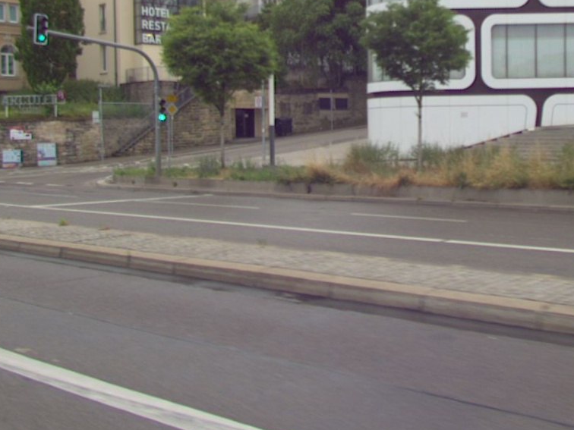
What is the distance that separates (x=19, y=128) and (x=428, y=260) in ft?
143

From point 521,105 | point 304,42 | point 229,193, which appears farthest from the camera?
point 304,42

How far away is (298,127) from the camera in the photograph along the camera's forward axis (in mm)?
61196

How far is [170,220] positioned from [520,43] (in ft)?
72.0

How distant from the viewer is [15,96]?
185 ft

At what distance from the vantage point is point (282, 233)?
13.7 m

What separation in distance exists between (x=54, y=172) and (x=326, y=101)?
25.4 m

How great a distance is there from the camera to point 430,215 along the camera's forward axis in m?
17.1

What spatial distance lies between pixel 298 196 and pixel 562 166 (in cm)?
790

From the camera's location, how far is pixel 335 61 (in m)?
63.0

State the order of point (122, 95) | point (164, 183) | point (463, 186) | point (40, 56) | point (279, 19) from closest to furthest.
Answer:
1. point (463, 186)
2. point (164, 183)
3. point (40, 56)
4. point (122, 95)
5. point (279, 19)

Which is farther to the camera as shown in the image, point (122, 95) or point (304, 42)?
point (304, 42)

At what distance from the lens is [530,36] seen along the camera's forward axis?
32.4 m

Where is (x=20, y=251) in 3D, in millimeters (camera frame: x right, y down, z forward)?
(-3848, 488, 11460)

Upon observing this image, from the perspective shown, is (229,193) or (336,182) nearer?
(336,182)

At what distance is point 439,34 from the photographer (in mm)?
21481

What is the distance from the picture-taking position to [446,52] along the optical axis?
22.5 m

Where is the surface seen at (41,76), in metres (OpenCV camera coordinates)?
(-16.70, -9.23, 52.41)

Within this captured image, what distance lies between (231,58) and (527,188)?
12310 millimetres

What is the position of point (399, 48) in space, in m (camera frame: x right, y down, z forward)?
(3.37, -4.80, 22.01)

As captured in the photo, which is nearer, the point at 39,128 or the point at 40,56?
the point at 39,128

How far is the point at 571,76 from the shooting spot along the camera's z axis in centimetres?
3250

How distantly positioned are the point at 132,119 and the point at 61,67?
5821 mm
